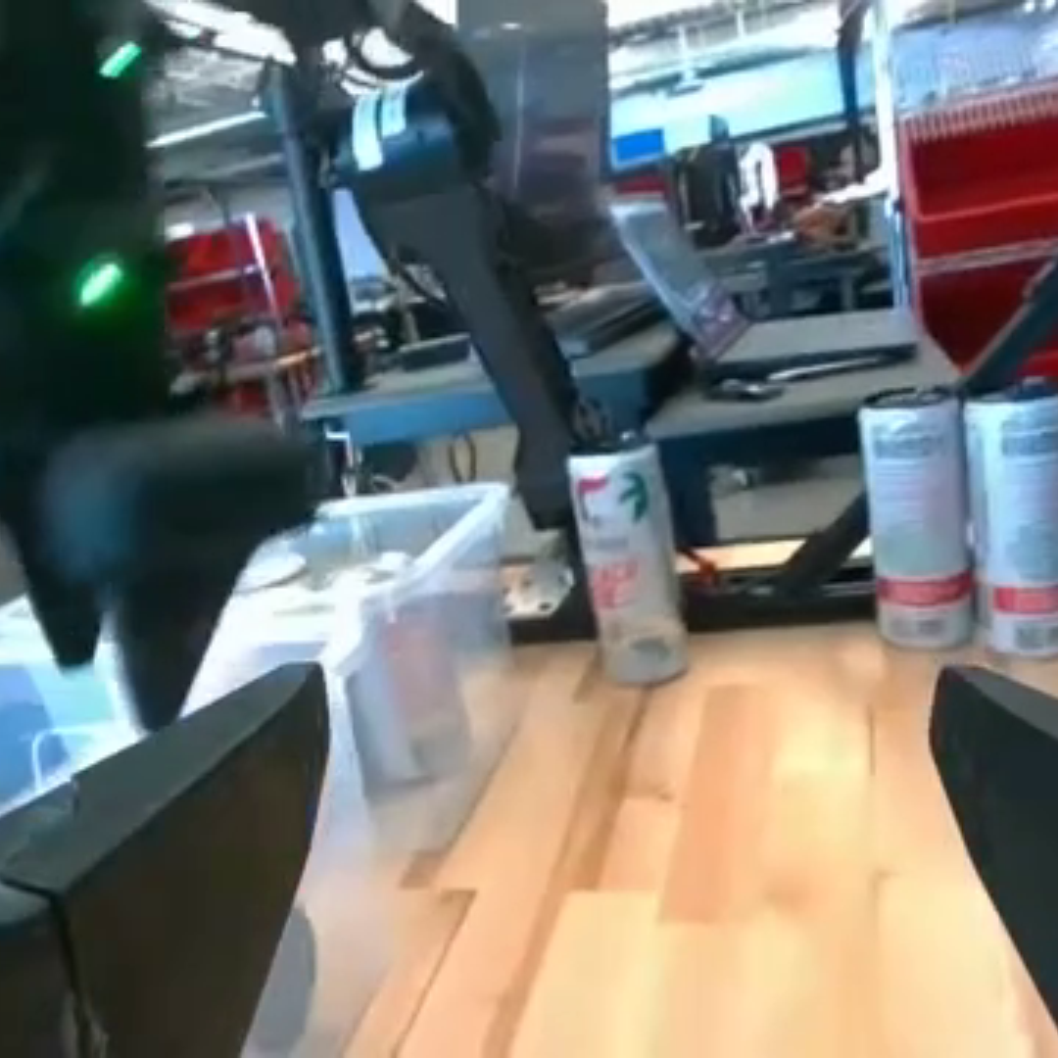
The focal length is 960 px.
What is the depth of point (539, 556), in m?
0.76
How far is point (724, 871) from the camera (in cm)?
42.6
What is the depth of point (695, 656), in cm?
64.6
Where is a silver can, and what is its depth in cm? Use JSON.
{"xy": [621, 501], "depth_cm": 58.5}
